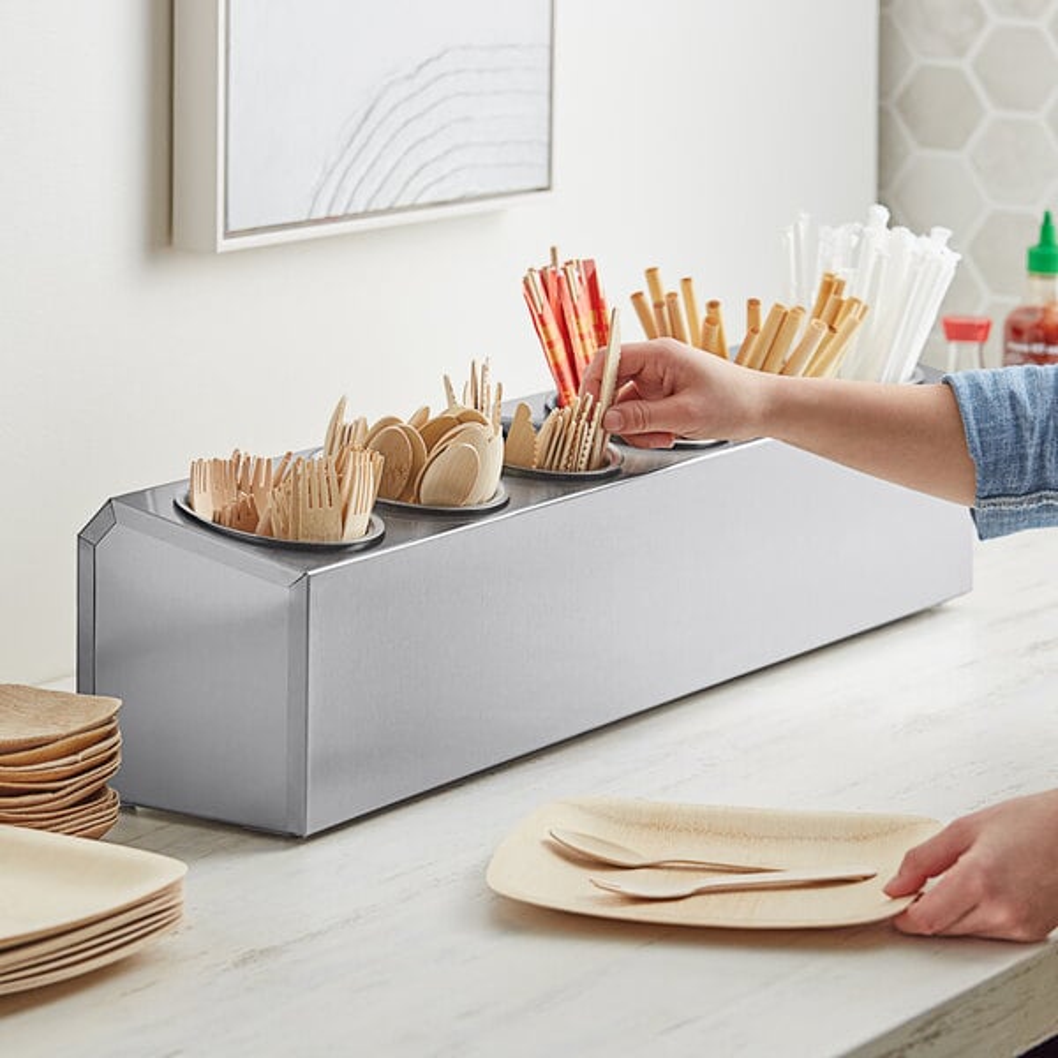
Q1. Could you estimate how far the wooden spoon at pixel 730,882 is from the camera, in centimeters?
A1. 192.5 centimeters.

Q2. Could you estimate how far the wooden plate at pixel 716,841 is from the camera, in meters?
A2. 1.996 meters.

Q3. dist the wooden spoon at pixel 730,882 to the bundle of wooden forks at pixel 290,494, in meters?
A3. 0.361 meters.

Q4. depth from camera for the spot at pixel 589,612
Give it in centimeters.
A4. 216.3 centimeters.

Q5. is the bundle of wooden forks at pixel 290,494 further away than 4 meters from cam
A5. No.

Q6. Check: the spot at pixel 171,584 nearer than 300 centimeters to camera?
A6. Yes.

